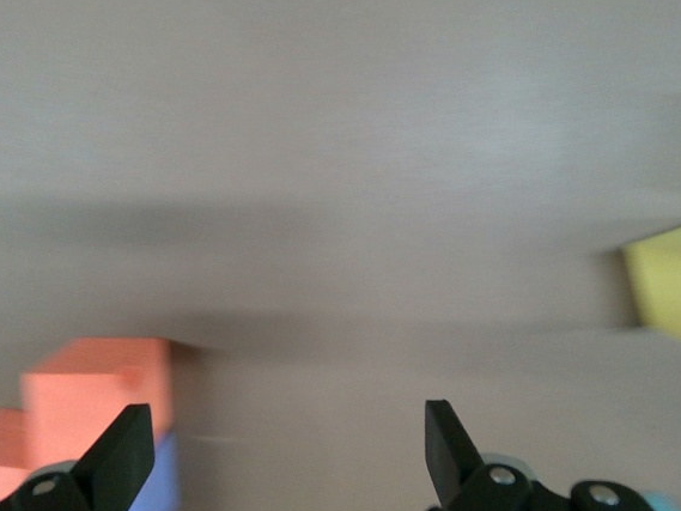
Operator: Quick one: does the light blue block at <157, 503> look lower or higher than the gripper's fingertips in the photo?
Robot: Lower.
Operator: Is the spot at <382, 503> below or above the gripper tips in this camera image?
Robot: Below.
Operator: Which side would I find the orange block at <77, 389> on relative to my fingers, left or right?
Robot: left
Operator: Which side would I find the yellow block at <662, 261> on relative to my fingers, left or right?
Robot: right
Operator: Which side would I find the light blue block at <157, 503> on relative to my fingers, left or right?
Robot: left
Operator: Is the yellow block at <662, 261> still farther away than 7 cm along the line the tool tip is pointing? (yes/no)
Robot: Yes.
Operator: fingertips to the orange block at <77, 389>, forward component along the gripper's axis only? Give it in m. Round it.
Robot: 0.09
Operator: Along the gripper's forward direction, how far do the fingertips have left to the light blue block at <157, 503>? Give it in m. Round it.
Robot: 0.13
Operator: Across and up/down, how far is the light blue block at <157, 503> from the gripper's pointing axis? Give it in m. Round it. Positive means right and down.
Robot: -0.10, 0.13
